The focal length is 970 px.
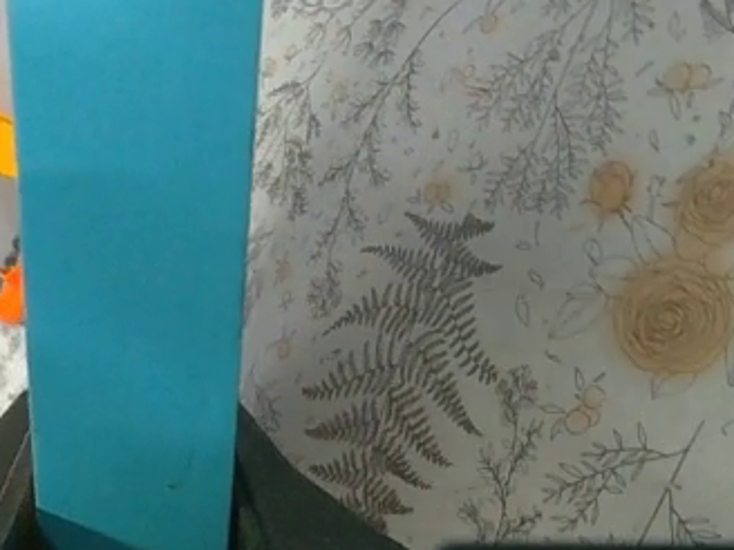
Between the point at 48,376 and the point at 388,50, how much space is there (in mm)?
418

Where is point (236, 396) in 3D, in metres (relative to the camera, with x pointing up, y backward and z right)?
(-0.012, -0.091, -0.013)

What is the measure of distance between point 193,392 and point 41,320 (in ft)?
0.052

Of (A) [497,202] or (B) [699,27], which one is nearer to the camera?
(B) [699,27]

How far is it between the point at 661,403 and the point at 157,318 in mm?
288

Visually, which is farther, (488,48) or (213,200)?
(488,48)

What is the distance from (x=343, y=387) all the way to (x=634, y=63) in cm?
17.8

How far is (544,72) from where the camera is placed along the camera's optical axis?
1.370ft

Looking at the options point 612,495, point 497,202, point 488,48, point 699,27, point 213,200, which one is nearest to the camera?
point 213,200

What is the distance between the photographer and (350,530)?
90 mm

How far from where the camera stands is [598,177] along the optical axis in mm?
387

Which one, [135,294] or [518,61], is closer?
[135,294]

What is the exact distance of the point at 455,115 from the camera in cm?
44.5

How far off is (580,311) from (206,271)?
30.5cm

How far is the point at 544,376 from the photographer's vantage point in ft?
1.242

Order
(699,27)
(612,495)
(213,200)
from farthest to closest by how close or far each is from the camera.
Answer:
(699,27) > (612,495) > (213,200)

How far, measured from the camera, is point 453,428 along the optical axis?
399mm

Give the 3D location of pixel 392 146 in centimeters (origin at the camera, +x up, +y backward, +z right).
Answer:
(6.0, -46.5, 1.0)

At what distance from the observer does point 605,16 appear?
1.331 ft

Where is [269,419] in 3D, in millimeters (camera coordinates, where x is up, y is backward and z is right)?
(-70, -471, -49)

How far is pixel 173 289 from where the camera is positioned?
85mm

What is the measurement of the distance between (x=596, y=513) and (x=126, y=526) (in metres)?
0.280

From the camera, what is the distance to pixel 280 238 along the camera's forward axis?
1.651 feet
